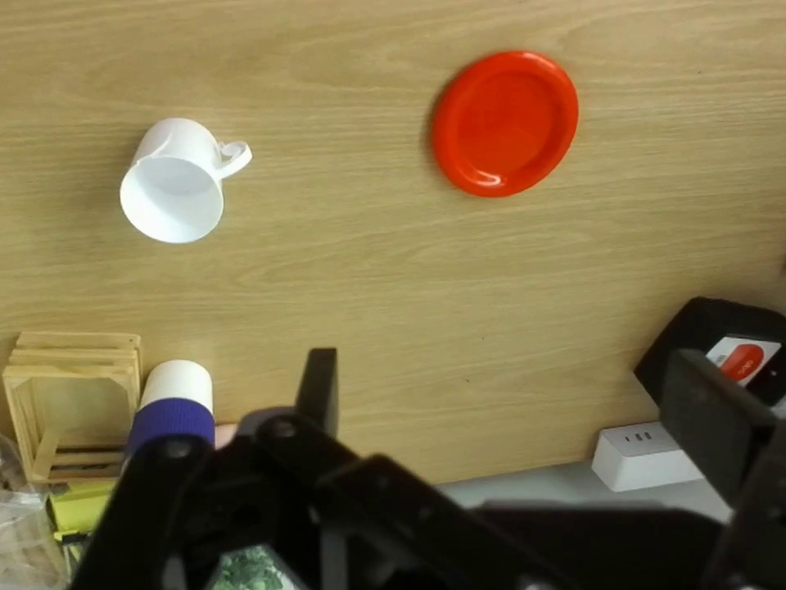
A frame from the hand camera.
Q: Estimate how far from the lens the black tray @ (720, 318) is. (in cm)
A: 71.1 cm.
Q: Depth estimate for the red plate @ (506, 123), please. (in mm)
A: 535 mm.
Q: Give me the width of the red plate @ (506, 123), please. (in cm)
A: 13.4 cm.
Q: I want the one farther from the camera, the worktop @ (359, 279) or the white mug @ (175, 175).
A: The worktop.
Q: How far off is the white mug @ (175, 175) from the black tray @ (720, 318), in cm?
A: 62.1 cm.
